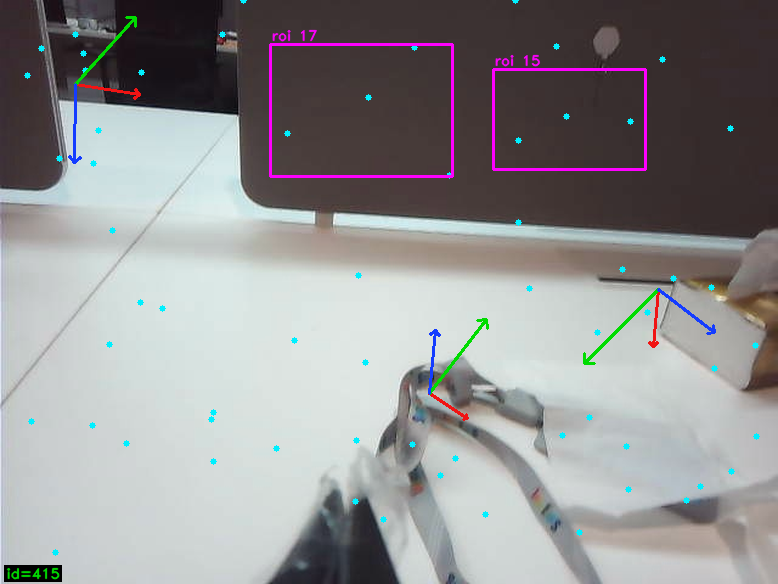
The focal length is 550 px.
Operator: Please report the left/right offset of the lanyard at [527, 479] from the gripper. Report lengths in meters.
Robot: Right 0.083 metres
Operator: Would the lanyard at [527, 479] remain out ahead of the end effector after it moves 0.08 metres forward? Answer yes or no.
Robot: Yes
